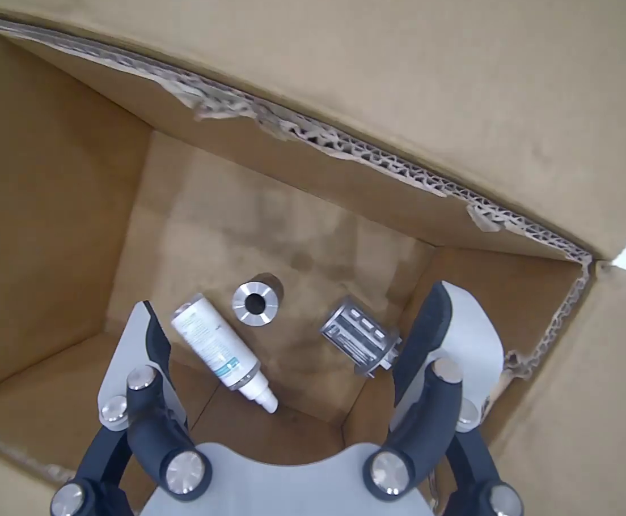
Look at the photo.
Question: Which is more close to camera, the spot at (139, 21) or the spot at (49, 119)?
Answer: Out of the spot at (139, 21) and the spot at (49, 119), closest to the camera is the spot at (139, 21).

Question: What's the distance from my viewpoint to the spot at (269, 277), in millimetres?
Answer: From the viewpoint of this photo, the spot at (269, 277) is 262 millimetres away.

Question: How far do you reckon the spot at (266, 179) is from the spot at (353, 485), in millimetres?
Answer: In the real scene, the spot at (266, 179) and the spot at (353, 485) are separated by 248 millimetres, point to point.

